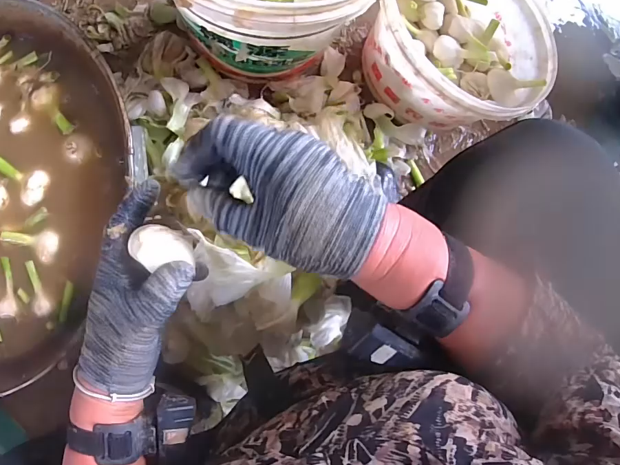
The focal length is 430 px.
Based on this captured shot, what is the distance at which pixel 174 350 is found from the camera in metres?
0.591

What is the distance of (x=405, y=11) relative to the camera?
23.03 inches

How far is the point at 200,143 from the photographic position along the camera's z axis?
247 mm

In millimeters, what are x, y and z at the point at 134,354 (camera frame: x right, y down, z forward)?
(-116, 81, 256)

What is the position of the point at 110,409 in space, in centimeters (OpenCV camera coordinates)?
(-14.2, 12.9, 26.4)

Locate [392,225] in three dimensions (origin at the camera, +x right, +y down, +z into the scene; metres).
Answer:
(0.052, -0.005, 0.264)

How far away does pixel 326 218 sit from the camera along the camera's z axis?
0.800ft

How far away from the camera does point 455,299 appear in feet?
0.857

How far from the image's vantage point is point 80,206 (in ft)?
1.750

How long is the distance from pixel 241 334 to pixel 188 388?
18.3cm

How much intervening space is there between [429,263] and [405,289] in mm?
23

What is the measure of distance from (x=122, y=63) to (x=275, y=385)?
586mm

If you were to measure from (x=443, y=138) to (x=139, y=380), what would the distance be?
64.5 centimetres

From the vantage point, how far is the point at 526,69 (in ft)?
1.841

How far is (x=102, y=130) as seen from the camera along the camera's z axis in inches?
21.45

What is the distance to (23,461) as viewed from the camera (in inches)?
12.01
